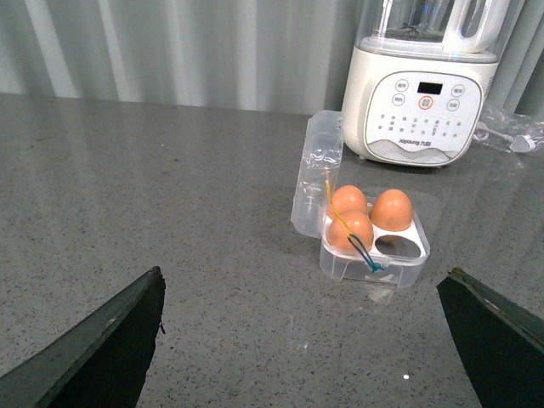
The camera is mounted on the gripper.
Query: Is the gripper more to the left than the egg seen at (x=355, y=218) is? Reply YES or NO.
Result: YES
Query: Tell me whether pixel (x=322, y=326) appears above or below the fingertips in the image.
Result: below
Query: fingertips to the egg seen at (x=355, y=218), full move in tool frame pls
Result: right: 6.9 cm, down: 9.4 cm, forward: 18.7 cm
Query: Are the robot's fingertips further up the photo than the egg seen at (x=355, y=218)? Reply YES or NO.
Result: NO
